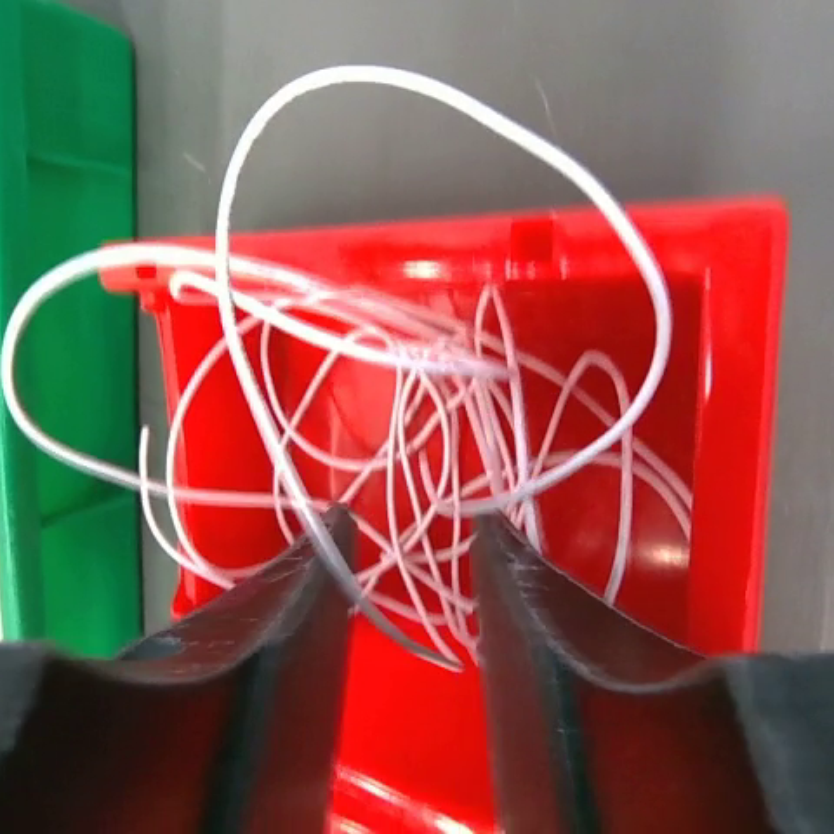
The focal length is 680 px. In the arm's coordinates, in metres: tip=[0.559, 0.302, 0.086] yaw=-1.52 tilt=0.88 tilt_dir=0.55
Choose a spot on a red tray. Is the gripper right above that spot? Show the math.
Red tray: at (728, 436)
Where the gripper would land: (506, 474)
Gap right in the picture ≈ 0.064 m
Gap up in the picture ≈ 0.026 m
Picture right, in the arm's axes = (cos(yaw), sin(yaw)) = (cos(-1.52), sin(-1.52)) = (0.051, -0.999)
Picture up, in the arm's axes = (-sin(yaw), cos(yaw)) = (0.999, 0.051)
Move = gap right × picture right + gap up × picture up = 0.064 × (0.051, -0.999) + 0.026 × (0.999, 0.051) = (0.029, -0.063) m
New position = tip + move = (0.559, 0.302) + (0.029, -0.063) = (0.588, 0.239) m
Length of the move = √(0.029² + (-0.063)²) = 0.069 m
Lined up (within 0.02 m)? 0.069 ≥ 0.02, so no
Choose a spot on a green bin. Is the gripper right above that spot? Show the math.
Green bin: at (49, 261)
Where the gripper would land: (506, 474)
Gap right in the picture ≈ -0.145 m
Gap up in the picture ≈ 0.063 m
Picture right, in the arm's axes = (cos(yaw), sin(yaw)) = (cos(-1.52), sin(-1.52)) = (0.051, -0.999)
Picture up, in the arm's axes = (-sin(yaw), cos(yaw)) = (0.999, 0.051)
Move = gap right × picture right + gap up × picture up = -0.145 × (0.051, -0.999) + 0.063 × (0.999, 0.051) = (0.056, 0.148) m
New position = tip + move = (0.559, 0.302) + (0.056, 0.148) = (0.615, 0.450) m
Length of the move = √(0.056² + 0.148²) = 0.158 m
Lined up (within 0.02 m)? 0.158 ≥ 0.02, so no
